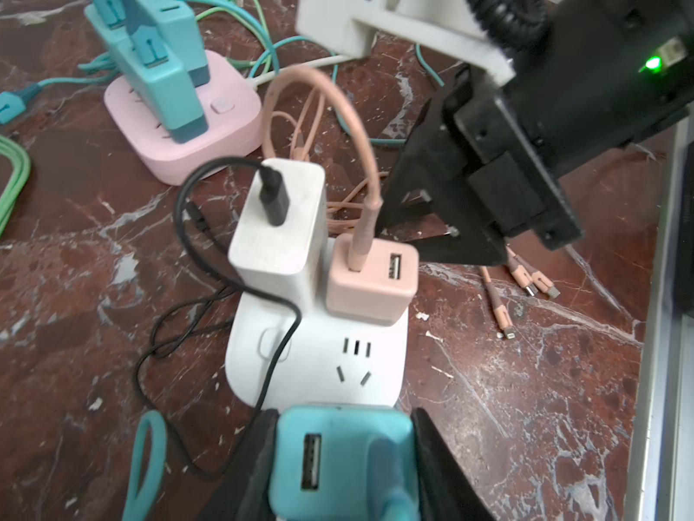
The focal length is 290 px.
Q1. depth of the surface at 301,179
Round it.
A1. I'd say 13 cm.

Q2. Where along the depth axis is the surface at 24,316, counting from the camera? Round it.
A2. Roughly 18 cm.

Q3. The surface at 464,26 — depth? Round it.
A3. Maybe 11 cm.

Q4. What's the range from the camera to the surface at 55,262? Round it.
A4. That's 20 cm.

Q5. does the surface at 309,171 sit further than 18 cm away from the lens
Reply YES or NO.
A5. NO.

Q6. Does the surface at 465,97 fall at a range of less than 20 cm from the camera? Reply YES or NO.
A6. YES.

